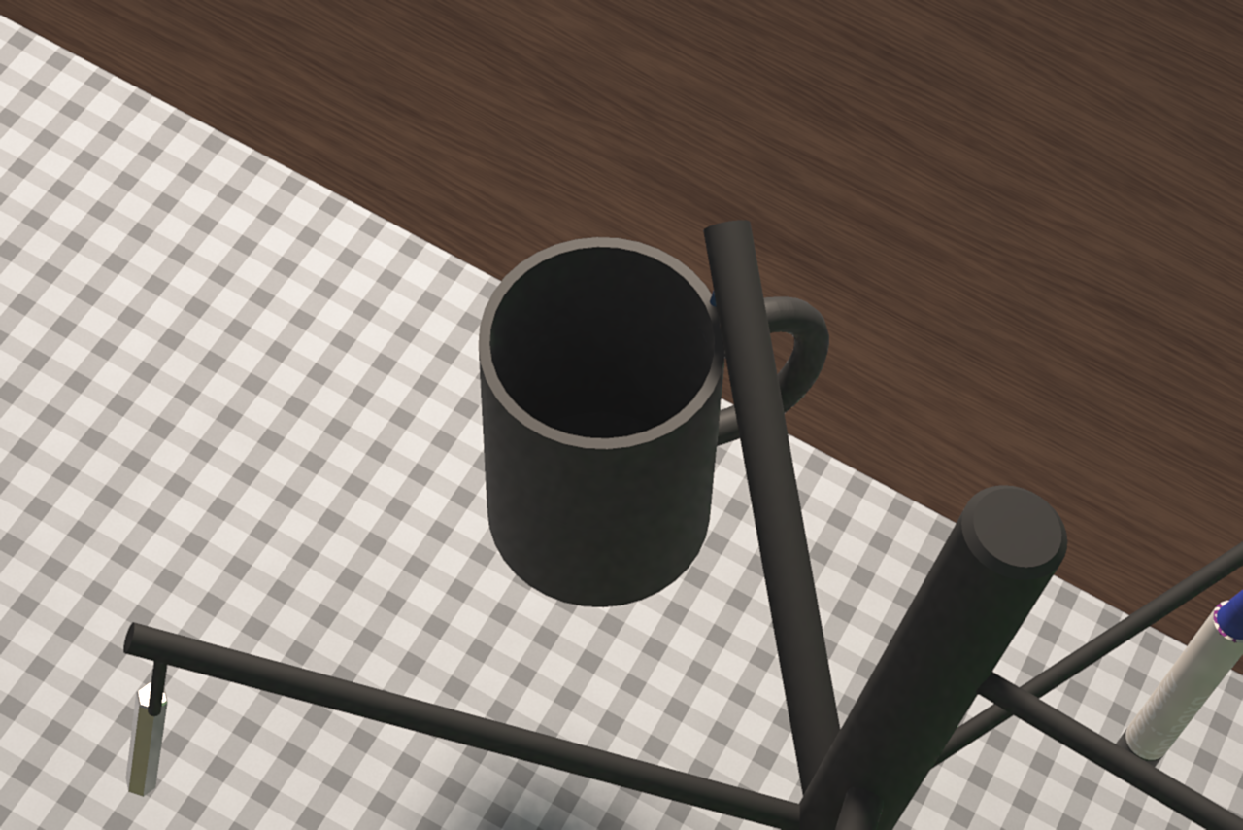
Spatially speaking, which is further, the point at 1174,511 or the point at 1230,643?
the point at 1174,511

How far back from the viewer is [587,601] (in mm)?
814

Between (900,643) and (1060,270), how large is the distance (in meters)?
1.597

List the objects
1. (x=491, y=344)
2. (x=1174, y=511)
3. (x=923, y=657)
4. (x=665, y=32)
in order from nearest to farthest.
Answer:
1. (x=923, y=657)
2. (x=491, y=344)
3. (x=1174, y=511)
4. (x=665, y=32)

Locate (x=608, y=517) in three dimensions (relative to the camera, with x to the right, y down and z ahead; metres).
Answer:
(-0.004, 0.028, 0.769)

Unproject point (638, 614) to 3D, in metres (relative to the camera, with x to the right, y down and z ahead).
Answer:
(0.006, 0.067, 0.951)

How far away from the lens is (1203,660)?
0.811 m

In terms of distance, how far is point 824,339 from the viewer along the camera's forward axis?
79.4 centimetres

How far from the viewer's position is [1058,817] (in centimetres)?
93.9

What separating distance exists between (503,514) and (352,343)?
20.8cm

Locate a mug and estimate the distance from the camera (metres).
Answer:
(612, 377), 0.828 metres

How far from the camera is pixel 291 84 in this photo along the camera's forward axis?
215.4 cm

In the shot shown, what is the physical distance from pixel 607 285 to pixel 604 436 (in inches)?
2.79

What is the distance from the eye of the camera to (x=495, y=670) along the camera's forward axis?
928 millimetres

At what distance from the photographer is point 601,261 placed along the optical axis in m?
0.774

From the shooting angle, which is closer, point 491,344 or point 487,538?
point 491,344

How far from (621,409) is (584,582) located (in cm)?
6.3

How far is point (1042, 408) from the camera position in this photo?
2123 millimetres
